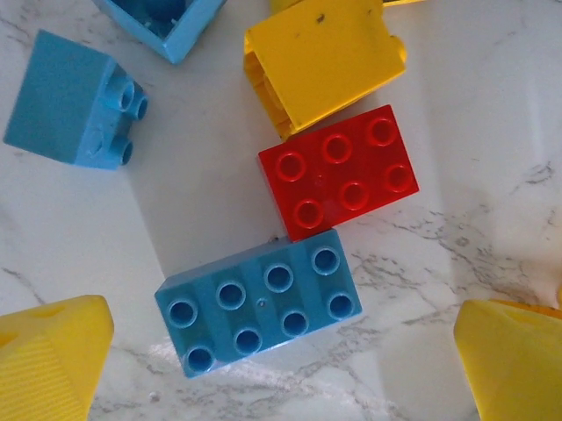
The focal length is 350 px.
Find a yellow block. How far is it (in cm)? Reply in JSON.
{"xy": [320, 54], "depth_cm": 9.9}
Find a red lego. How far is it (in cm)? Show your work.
Location: (336, 173)
Endpoints: (275, 197), (404, 148)
Size in the image = √((404 − 275)² + (197 − 148)²) = 138 px
Real size ≈ 4.7 cm
Distance from the camera = focal length × real size ÷ size in the image = 350 × 4.7 ÷ 138 = 11.9 cm
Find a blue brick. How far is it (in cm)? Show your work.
Location: (242, 304)
Endpoints: (170, 331), (347, 264)
Size in the image = √((347 − 170)² + (331 − 264)²) = 189 px
Real size ≈ 6.2 cm
Distance from the camera = focal length × real size ÷ size in the image = 350 × 6.2 ÷ 189 = 11.5 cm
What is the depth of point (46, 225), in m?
0.123
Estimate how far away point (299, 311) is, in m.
0.110
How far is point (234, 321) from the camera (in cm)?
11.1
